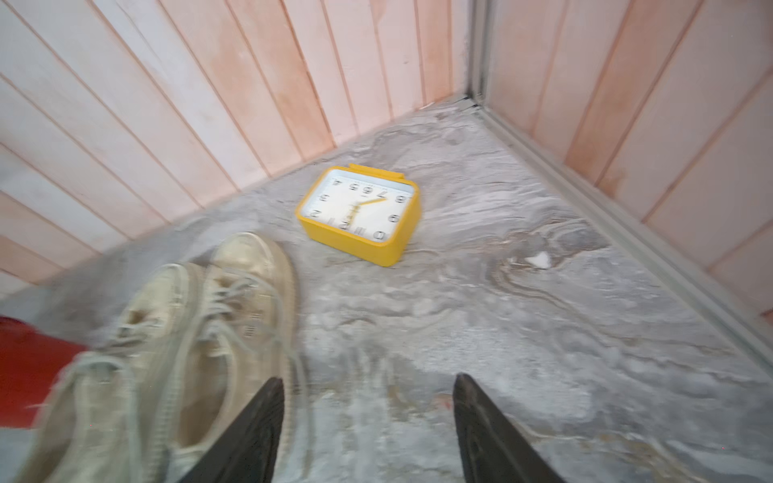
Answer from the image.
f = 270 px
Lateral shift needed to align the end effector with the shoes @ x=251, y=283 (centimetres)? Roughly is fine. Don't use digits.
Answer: Fourteen centimetres left.
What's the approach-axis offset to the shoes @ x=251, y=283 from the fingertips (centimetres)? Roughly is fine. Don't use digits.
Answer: Twenty centimetres.
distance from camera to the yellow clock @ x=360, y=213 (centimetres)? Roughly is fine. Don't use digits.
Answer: Thirty-five centimetres.
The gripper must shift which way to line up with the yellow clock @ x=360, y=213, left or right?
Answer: Left.
